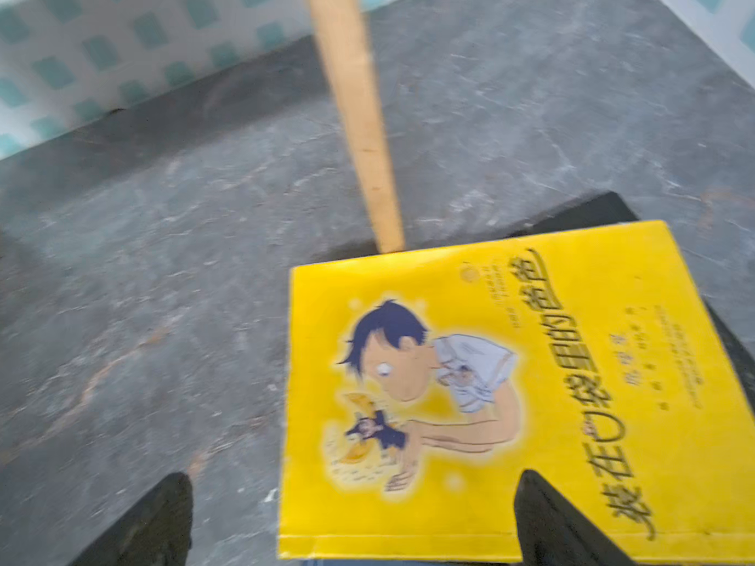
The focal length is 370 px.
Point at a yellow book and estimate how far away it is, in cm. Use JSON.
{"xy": [481, 362], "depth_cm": 18.9}
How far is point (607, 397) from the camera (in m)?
0.171
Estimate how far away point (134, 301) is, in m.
0.301
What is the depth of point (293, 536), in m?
0.173
